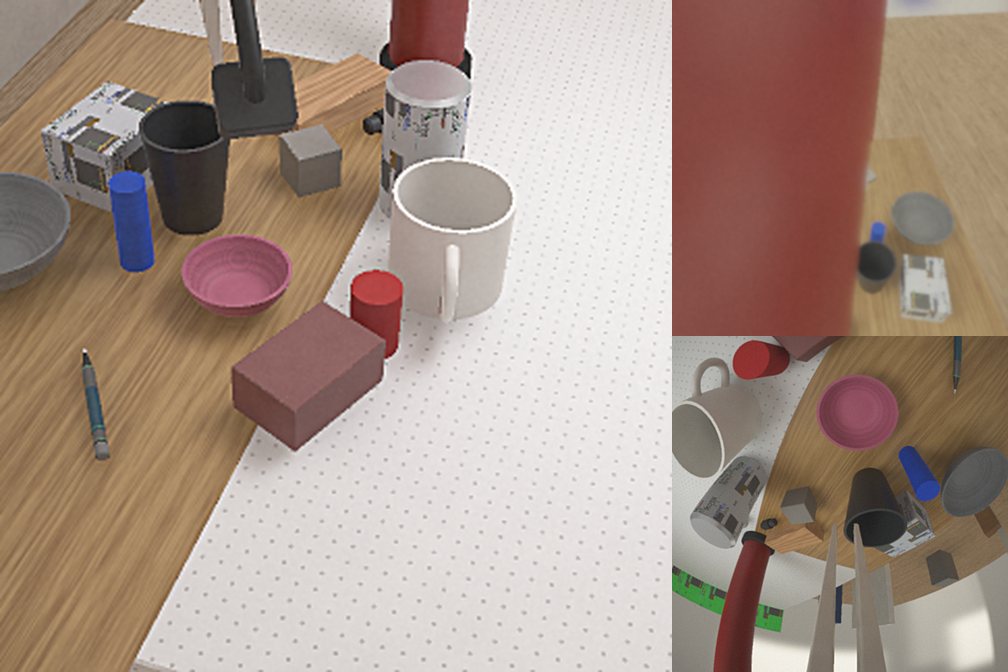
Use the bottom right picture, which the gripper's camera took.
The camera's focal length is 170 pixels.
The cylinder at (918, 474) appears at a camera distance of 15.6cm.
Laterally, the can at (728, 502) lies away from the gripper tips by 12.7cm to the left.
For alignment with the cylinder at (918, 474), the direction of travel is right.
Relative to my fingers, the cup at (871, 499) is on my right.
